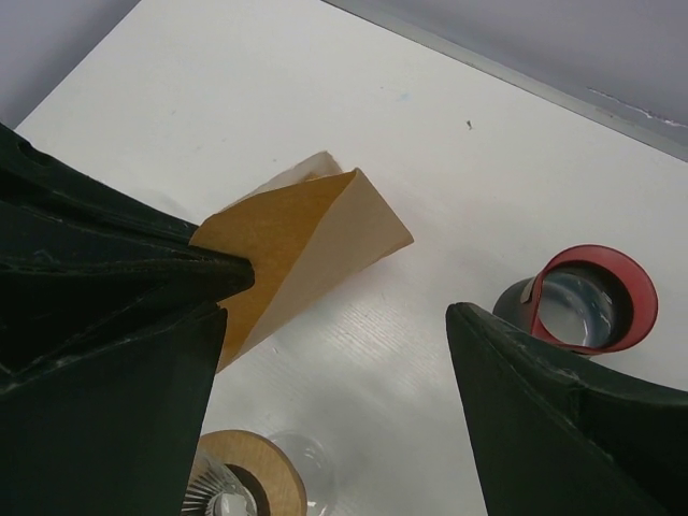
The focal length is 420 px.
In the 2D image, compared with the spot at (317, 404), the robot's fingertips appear higher.
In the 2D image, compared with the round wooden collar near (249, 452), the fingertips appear higher.
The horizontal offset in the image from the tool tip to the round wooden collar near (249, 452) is 55mm left.
